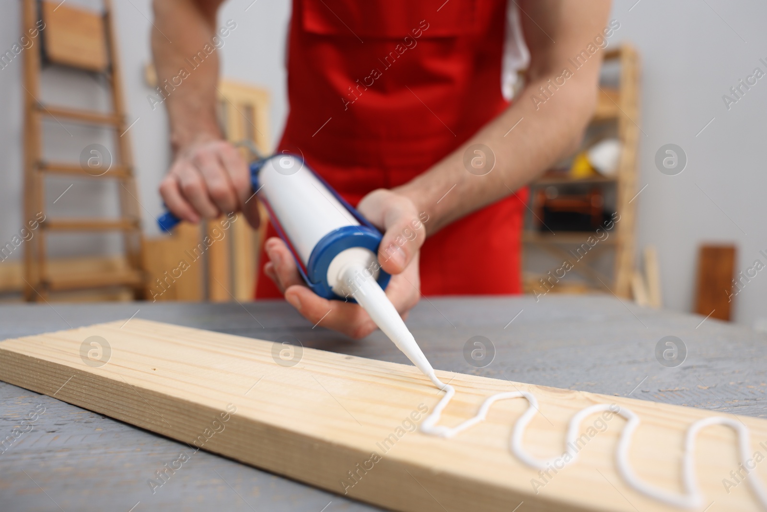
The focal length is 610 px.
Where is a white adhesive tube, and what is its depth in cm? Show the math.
Location: (301, 203)
Edges: (268, 160), (326, 234)
Span in pixels = √((326 - 268)² + (234 - 160)²) = 94 px
Real span ≈ 10.4 cm
Distance from the camera = focal length · real span / span in pixels = 610 · 10.4 / 94 = 67.5 cm
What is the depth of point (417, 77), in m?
0.894
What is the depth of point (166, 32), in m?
1.007
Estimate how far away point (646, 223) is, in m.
2.356
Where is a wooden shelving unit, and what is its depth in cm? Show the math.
Location: (621, 189)
Edges: (575, 290), (635, 51)
Span in pixels = √((635 - 575)² + (290 - 51)²) = 246 px
Real span ≈ 94.0 cm
Distance from the camera = focal length · real span / span in pixels = 610 · 94.0 / 246 = 233.1 cm
